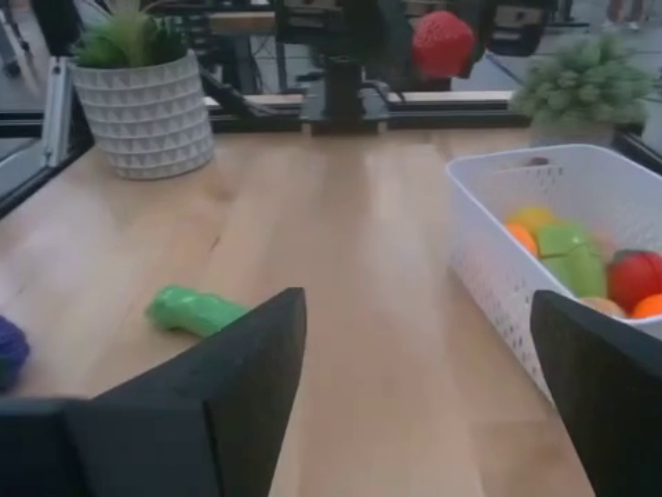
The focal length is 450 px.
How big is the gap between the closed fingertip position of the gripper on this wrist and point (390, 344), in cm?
20.6

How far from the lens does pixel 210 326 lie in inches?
12.01

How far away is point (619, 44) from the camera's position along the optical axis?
0.459 metres

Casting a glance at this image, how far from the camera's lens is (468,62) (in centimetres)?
23.4

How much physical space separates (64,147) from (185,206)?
9.41 inches

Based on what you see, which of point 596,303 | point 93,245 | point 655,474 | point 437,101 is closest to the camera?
point 655,474

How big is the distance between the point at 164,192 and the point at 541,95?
0.434 metres

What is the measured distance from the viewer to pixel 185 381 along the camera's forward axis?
64 mm

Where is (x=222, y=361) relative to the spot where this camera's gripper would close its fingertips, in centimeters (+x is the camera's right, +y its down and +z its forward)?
(-3.8, 0.0, -3.7)

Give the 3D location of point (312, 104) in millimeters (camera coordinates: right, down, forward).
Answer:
(-26, -217, 677)

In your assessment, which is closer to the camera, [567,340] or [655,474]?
[655,474]

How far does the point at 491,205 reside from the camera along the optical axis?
36.5 centimetres

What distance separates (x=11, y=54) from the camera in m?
3.906

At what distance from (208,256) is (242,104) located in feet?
1.057

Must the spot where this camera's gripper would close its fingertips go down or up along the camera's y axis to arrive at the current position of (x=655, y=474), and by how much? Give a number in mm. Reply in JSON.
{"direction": "down", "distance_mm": 17}

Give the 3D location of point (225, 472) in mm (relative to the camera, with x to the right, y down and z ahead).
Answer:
(-15, 32, 66)

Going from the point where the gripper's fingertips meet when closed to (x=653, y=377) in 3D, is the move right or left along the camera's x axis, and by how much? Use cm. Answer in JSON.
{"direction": "right", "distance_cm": 2.9}

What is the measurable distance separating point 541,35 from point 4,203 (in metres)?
0.545

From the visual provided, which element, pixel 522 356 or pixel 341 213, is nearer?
pixel 522 356

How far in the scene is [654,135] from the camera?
2772 mm

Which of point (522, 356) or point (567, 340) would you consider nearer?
point (567, 340)

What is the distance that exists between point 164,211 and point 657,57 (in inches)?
180.12

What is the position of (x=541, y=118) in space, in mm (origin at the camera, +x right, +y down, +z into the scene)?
(240, -149, 486)

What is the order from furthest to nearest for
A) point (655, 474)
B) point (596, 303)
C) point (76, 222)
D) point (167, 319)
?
point (76, 222) → point (167, 319) → point (596, 303) → point (655, 474)

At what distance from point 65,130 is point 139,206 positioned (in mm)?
214

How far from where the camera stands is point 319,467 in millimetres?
239

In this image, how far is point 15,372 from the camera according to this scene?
28.6 cm
